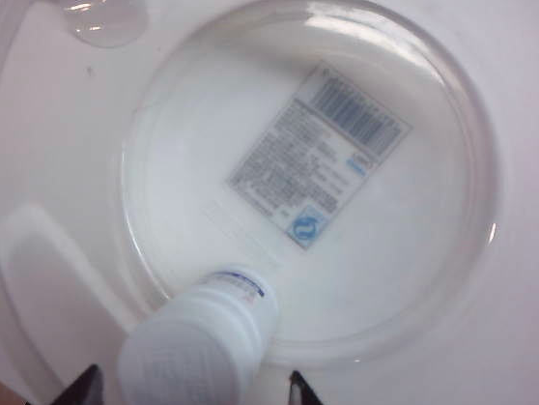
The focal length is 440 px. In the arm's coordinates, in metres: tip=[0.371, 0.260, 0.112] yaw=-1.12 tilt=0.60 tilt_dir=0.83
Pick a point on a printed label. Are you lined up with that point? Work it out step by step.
Printed label: at (323, 157)
Going straight down, the gripper lands at: (212, 350)
Offset right in the picture ≈ 0.021 m
Offset up in the picture ≈ 0.053 m
Picture right, in the arm's axes = (cos(yaw), sin(yaw)) = (cos(-1.12), sin(-1.12)) = (0.436, -0.900)
Picture up, in the arm's axes = (-sin(yaw), cos(yaw)) = (0.900, 0.436)
Move = offset right × picture right + offset up × picture up = 0.021 × (0.436, -0.900) + 0.053 × (0.900, 0.436) = (0.057, 0.004) m
New position = tip + move = (0.371, 0.260) + (0.057, 0.004) = (0.428, 0.264) m
Length of the move = √(0.057² + 0.004²) = 0.057 m
Lined up (within 0.02 m)? 0.057 ≥ 0.02, so no
